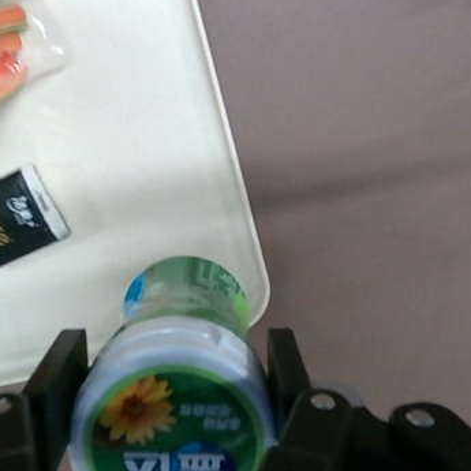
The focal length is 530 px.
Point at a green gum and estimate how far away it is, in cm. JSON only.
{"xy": [171, 387], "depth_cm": 13.6}
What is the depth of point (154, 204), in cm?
37.0
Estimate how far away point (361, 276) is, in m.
0.38
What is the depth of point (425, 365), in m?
0.39
